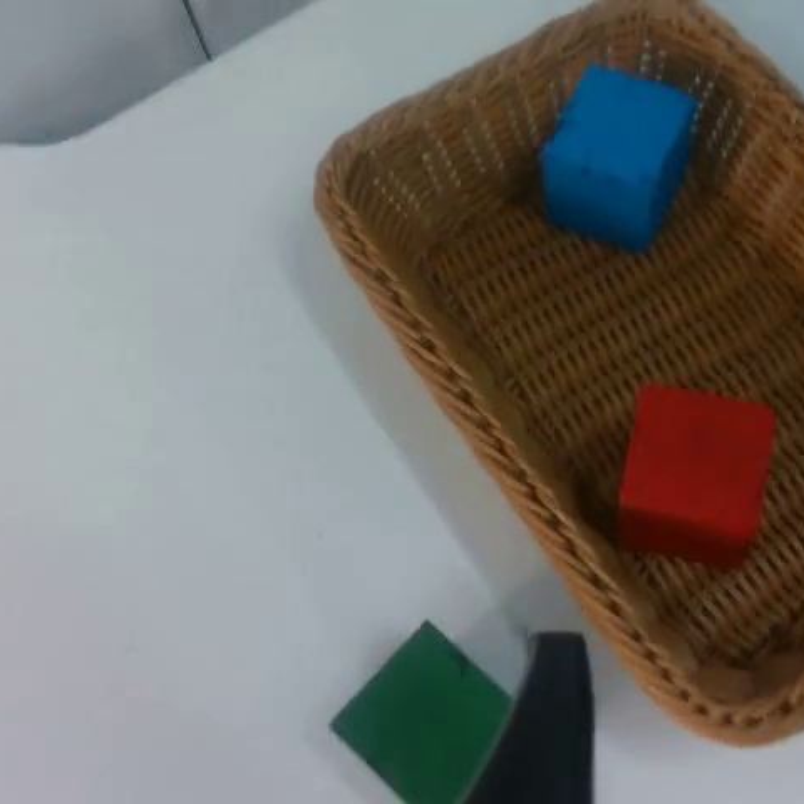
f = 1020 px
How far apart, point to point, are the basket at (793, 288) and the red cube at (699, 451)? Use mm.
Answer:
roughly 124 mm
The blue cube at (618, 151) is how far from the camera? Use mm.
Answer:
roughly 425 mm
between the red cube at (699, 451) and the basket which is further from camera
Answer:
the basket
